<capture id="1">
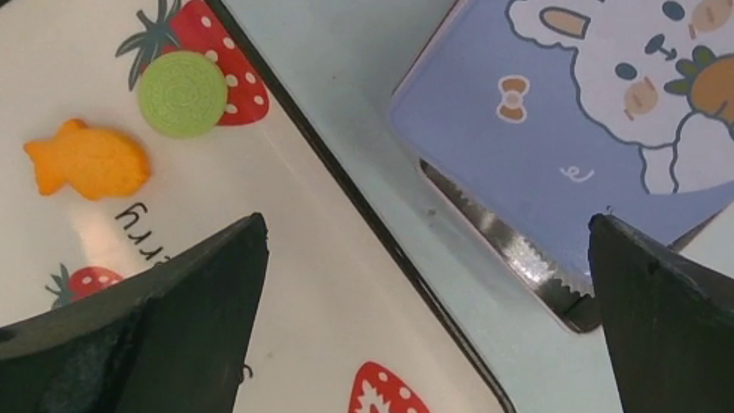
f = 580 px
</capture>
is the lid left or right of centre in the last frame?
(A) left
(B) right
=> (B) right
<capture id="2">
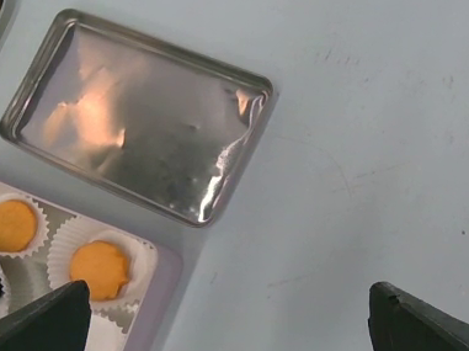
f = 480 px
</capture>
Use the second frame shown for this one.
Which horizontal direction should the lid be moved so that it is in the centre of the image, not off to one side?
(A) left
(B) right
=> (B) right
